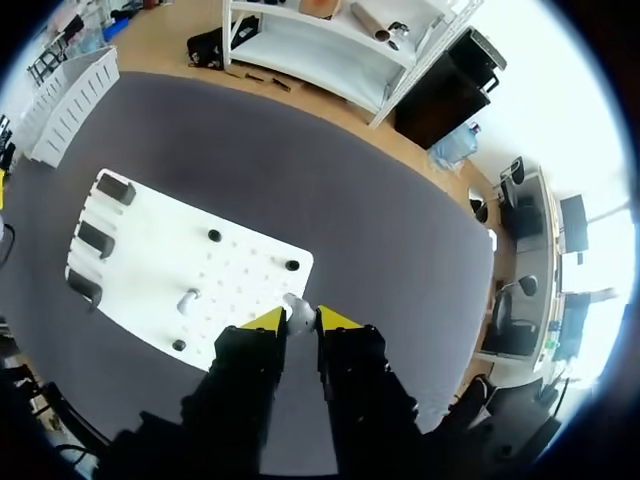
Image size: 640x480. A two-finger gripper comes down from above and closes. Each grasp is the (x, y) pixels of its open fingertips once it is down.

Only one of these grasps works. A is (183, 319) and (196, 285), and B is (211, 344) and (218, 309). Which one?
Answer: A

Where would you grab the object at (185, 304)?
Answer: [[174, 292], [202, 310]]

